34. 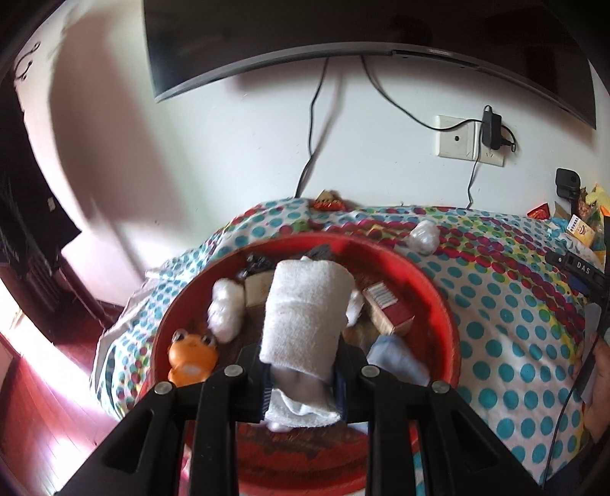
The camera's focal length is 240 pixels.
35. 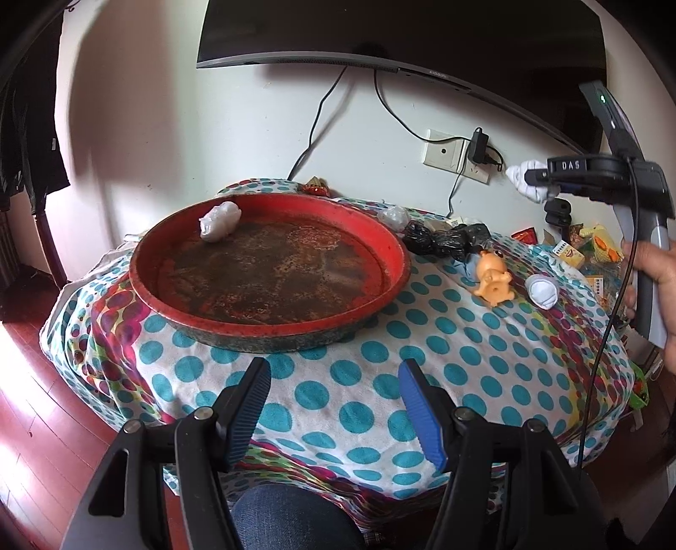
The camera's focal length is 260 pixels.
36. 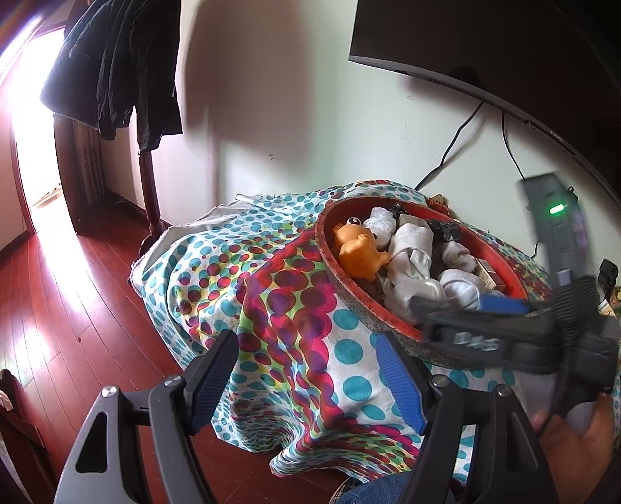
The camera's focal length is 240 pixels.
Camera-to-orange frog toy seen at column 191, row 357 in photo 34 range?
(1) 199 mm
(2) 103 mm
(1)
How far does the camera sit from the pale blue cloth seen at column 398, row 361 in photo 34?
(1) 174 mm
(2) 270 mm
(1)
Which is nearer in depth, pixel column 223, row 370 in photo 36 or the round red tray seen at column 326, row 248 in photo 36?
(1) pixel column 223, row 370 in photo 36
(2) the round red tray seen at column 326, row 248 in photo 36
(1)
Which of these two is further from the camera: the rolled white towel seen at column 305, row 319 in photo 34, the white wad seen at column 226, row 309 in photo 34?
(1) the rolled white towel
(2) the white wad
(2)
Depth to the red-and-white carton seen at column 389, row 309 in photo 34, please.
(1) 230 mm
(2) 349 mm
(1)
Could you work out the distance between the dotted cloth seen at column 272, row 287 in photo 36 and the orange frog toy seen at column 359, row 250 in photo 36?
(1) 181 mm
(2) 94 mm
(2)
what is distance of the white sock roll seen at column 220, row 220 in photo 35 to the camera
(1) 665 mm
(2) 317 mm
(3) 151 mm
(2)
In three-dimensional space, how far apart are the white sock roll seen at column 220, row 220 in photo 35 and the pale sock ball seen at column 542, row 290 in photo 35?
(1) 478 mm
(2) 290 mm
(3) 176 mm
(1)
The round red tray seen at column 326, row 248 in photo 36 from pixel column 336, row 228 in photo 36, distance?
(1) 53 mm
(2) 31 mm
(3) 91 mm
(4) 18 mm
(1)
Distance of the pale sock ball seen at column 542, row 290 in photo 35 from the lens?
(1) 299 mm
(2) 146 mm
(1)
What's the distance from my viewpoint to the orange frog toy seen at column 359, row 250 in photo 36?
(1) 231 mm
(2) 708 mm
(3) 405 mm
(1)
